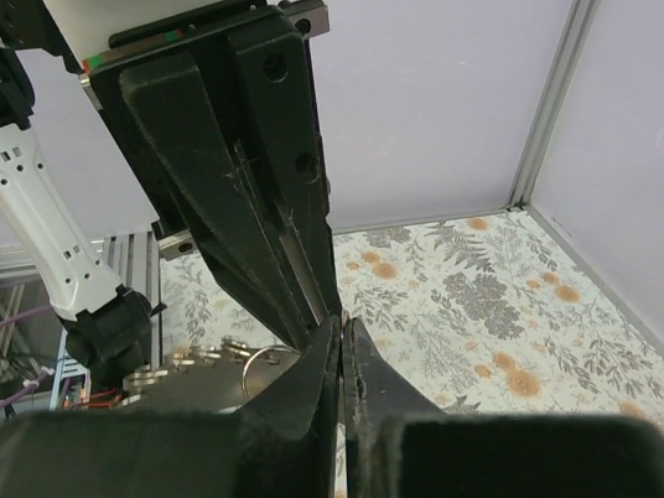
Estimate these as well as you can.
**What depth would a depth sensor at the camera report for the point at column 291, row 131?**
15.4 centimeters

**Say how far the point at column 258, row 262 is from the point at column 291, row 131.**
4.3 centimeters

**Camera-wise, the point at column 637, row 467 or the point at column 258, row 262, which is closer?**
the point at column 637, row 467

